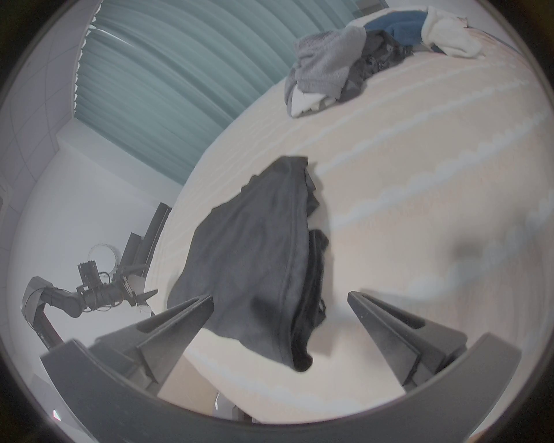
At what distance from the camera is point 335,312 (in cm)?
9.7

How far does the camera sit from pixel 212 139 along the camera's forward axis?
1606 millimetres

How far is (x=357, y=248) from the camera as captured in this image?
10.9 cm

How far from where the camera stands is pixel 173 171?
2057 mm

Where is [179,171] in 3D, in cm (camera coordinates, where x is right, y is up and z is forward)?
(-154.2, 79.9, 205.8)

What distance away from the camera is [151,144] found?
1590 millimetres

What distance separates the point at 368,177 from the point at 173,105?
2.04m

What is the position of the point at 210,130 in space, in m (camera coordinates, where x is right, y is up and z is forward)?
(-0.772, 1.065, 1.488)

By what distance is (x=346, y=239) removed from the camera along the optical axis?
0.389 feet

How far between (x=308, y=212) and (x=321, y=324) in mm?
102

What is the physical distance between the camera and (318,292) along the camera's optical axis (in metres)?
0.11

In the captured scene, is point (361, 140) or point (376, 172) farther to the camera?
point (361, 140)

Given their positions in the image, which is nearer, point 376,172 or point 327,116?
point 376,172

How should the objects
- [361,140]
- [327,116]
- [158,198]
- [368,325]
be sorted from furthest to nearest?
[158,198] → [327,116] → [361,140] → [368,325]

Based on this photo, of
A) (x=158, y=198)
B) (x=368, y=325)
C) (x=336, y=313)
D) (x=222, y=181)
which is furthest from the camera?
(x=158, y=198)

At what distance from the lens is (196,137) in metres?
1.57

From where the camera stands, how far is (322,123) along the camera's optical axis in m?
0.22

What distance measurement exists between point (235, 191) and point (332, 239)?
246 mm

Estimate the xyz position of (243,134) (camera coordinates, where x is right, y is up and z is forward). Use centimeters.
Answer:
(-13.3, 35.0, 54.2)

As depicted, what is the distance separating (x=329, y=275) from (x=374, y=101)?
0.821 ft

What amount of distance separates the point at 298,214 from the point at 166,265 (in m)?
0.61

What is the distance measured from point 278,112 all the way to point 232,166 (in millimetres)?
222

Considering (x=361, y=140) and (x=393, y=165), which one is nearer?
(x=393, y=165)
